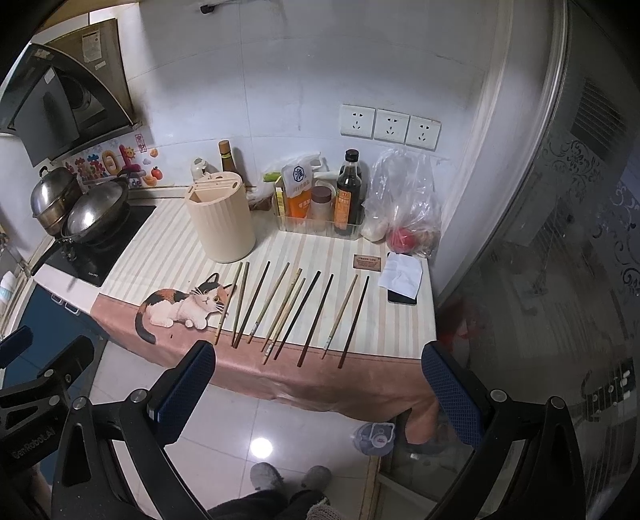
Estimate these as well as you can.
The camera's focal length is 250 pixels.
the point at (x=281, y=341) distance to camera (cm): 50.5
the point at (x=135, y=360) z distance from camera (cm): 112.2
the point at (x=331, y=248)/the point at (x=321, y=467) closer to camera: point at (x=331, y=248)
